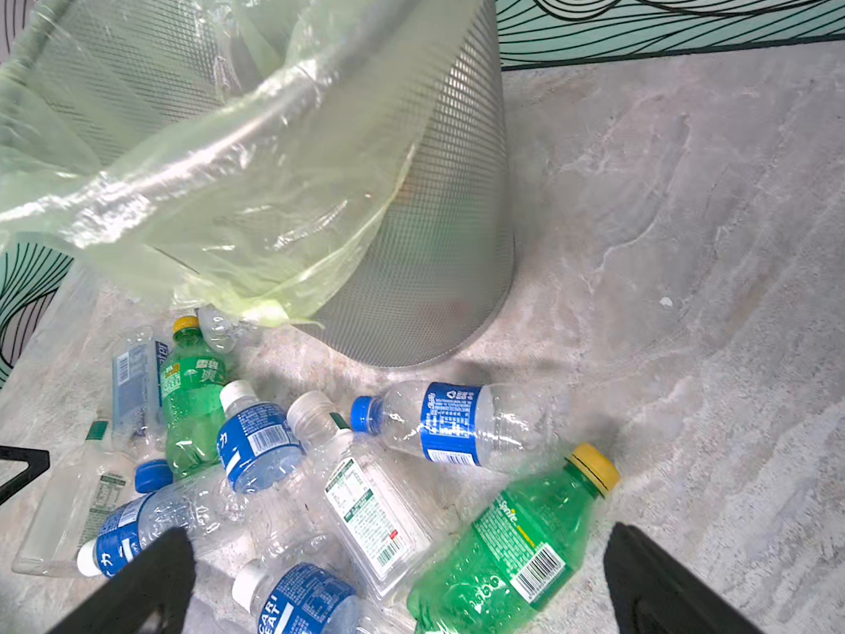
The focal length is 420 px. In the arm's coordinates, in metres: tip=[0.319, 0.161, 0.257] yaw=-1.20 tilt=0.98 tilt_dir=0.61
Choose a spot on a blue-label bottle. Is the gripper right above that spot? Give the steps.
Blue-label bottle: pixel (300, 621)
Going straight down, the gripper lands at: (496, 542)
Error right in the picture ≈ -0.134 m
Error up in the picture ≈ -0.044 m
Picture right, in the arm's axes = (cos(yaw), sin(yaw)) = (cos(-1.20), sin(-1.20)) = (0.362, -0.932)
Picture up, in the arm's axes = (-sin(yaw), cos(yaw)) = (0.932, 0.362)
Move = error right · picture right + error up · picture up = -0.134 · (0.362, -0.932) + (-0.044) · (0.932, 0.362) = (-0.090, 0.109) m
Target = tip + move = (0.319, 0.161) + (-0.090, 0.109) = (0.229, 0.270) m
Distance to move = √((-0.090)² + 0.109²) = 0.141 m
Lined up (within 0.02 m)? 0.141 ≥ 0.02, so no
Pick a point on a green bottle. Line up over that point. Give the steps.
Green bottle: pixel (512, 564)
Going straight down, the gripper lands at: (496, 542)
Error right in the picture ≈ 0.007 m
Error up in the picture ≈ -0.011 m
Picture right, in the arm's axes = (cos(yaw), sin(yaw)) = (cos(-1.20), sin(-1.20)) = (0.362, -0.932)
Picture up, in the arm's axes = (-sin(yaw), cos(yaw)) = (0.932, 0.362)
Move = error right · picture right + error up · picture up = 0.007 · (0.362, -0.932) + (-0.011) · (0.932, 0.362) = (-0.008, -0.011) m
Target = tip + move = (0.319, 0.161) + (-0.008, -0.011) = (0.311, 0.150) m
Distance to move = √((-0.008)² + (-0.011)²) = 0.014 m
Lined up before the move (within 0.02 m)? 0.014 < 0.02, so yes
